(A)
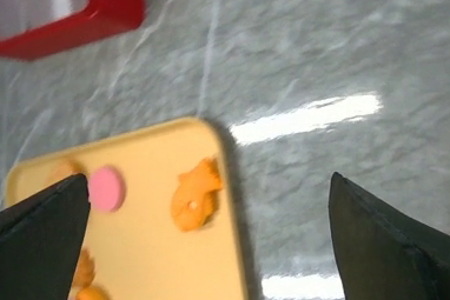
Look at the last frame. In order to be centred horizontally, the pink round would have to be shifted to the right.
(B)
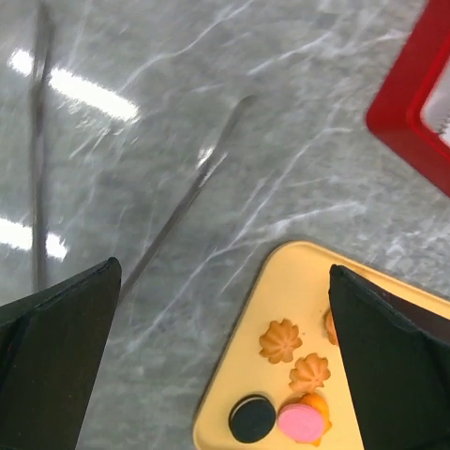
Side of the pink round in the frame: right.
